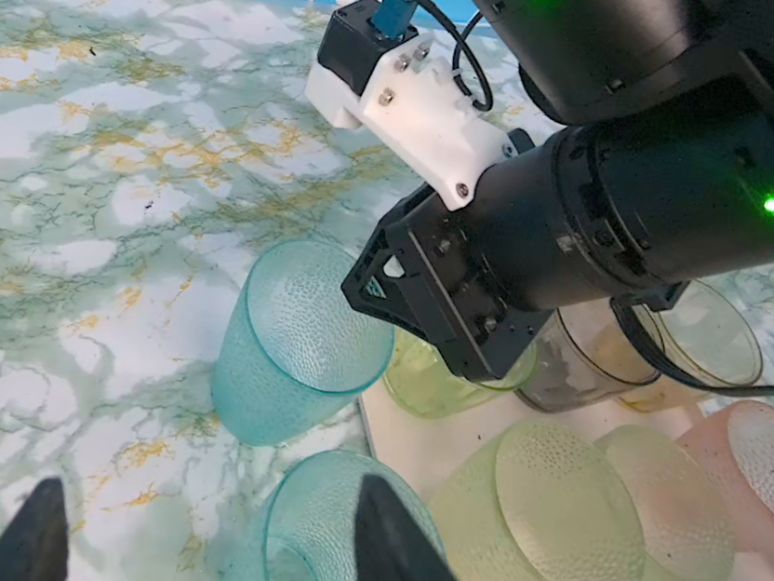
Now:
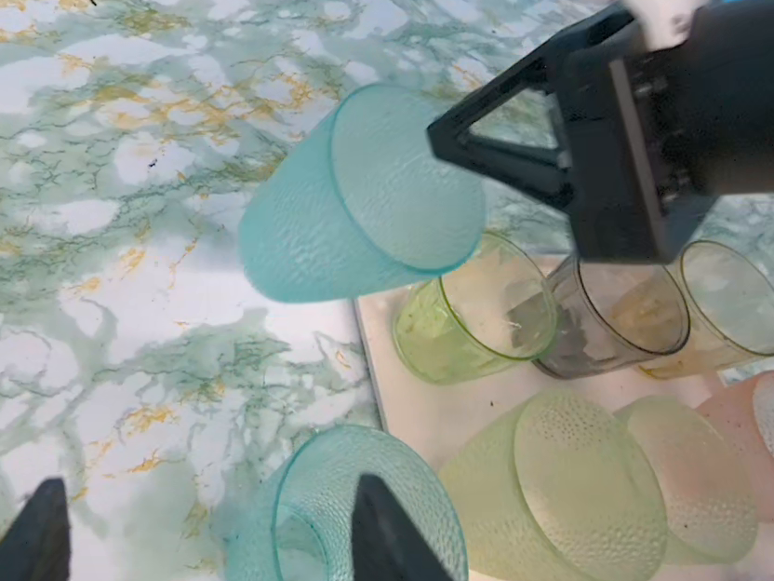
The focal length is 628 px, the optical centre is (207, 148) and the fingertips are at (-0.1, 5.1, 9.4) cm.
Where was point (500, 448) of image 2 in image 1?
[482, 476]
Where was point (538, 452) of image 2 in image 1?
[521, 481]
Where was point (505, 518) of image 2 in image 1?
[489, 543]
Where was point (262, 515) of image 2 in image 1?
[255, 545]
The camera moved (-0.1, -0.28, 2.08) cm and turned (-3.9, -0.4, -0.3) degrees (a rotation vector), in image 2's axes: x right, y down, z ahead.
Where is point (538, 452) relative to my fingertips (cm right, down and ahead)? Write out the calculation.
Same point in image 1: (521, 481)
Lens distortion: small
Corrected for the turn = (521, 481) rotated by (3.9, 0.4, 0.3) degrees = (514, 431)
Parallax in x = 514 - 538 = -24 px
Pixels from centre = 514 - 207 = 307 px
Depth = (focal length × move right - pixels from centre × move ahead) / parallax = (628 × (-0.1) - 307 × 2.08) / (-24) = (-62.8 - 638.56) / (-24) = -701.36 / (-24) = 29.2 cm
Right of the camera ≈ 15.4 cm
Down from the camera ≈ 13.3 cm
Offset = (right, down, depth) - fingertips = (15.4, 13.3, 29.2) - (-0.1, 5.1, 9.4) = (15.5, 8.2, 19.8) cm
Would the fingertips close on that exact spot? no
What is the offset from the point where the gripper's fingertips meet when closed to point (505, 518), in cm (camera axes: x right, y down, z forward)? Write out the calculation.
Same point in image 1: (489, 543)
Lens distortion: small
Corrected for the turn = (489, 543) rotated by (3.9, 0.4, 0.3) degrees = (481, 488)
Parallax in y = 488 - 518 = -30 px
Pixels from centre = 488 - 148 = 340 px
Depth = (focal length × move down - pixels from centre × move ahead) / parallax = (628 × (-0.28) - 340 × 2.08) / (-30) = (-175.84 - 707.2) / (-30) = -883.04 / (-30) = 29.4 cm
Right of the camera ≈ 14.0 cm
Down from the camera ≈ 16.3 cm
Offset = (right, down, depth) - fingertips = (14.0, 16.3, 29.4) - (-0.1, 5.1, 9.4) = (14.1, 11.2, 20.0) cm
Would the fingertips close on that exact spot? no
